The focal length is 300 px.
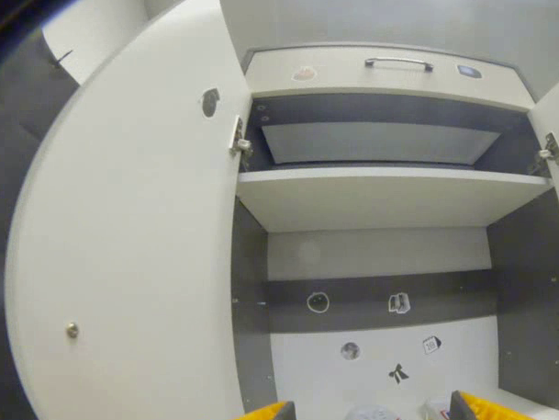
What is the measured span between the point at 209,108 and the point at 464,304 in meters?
0.659

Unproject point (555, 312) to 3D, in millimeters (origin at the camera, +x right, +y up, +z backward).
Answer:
(453, -184, -298)

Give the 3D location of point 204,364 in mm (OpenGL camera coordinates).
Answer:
(-94, -178, -271)

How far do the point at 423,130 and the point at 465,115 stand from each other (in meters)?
0.107

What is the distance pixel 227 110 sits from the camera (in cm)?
38.4

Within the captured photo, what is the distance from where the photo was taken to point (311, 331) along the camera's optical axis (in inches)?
22.88

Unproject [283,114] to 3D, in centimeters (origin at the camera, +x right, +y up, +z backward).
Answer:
(-0.4, 21.2, -55.5)

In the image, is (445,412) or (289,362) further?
(289,362)

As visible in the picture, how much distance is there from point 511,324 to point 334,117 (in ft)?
2.060

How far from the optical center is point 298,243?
66.0 cm

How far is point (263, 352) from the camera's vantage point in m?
0.518

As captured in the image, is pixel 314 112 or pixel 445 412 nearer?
pixel 445 412

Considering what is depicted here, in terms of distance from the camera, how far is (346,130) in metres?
0.610

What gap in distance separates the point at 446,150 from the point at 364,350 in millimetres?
578

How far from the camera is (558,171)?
322 millimetres

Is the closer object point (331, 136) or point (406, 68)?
point (406, 68)

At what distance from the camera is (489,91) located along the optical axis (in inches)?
16.35

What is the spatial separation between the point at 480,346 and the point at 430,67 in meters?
0.703

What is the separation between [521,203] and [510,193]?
0.240ft

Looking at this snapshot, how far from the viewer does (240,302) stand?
42.8cm

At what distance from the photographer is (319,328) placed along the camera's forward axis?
1.903 feet
